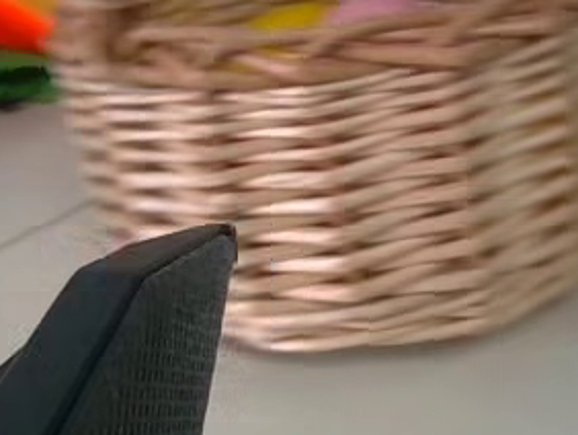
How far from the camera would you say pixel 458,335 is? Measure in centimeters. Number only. 24.5
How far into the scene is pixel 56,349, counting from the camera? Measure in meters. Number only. 0.072
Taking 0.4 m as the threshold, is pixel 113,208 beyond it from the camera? No.
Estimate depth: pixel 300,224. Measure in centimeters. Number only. 22.8
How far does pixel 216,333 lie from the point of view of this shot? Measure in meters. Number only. 0.099
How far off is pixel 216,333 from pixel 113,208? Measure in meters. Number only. 0.174
